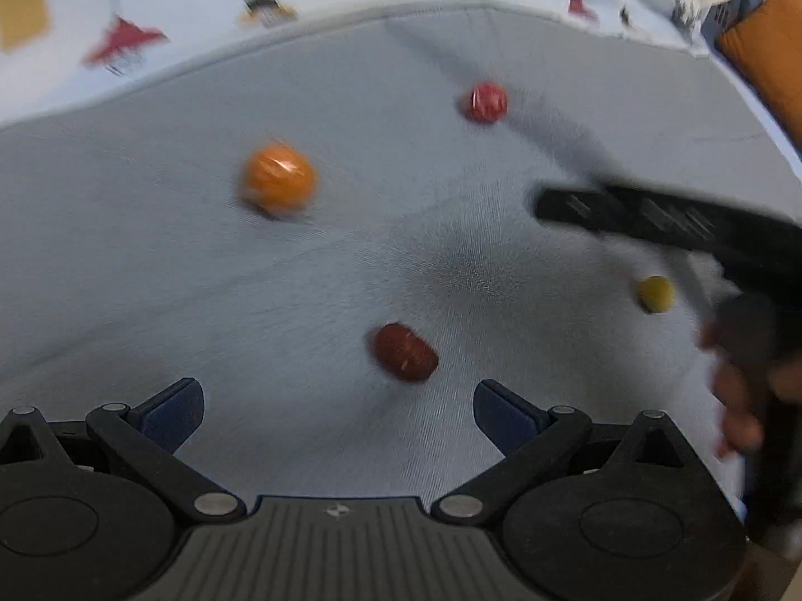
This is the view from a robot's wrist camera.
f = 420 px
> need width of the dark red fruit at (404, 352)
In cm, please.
2.4 cm
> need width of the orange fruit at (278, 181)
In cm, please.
4.2 cm
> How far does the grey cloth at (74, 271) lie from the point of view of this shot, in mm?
204 mm
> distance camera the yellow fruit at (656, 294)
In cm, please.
22.3 cm
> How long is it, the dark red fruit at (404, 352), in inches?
1.4 in
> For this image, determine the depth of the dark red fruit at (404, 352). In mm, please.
193 mm
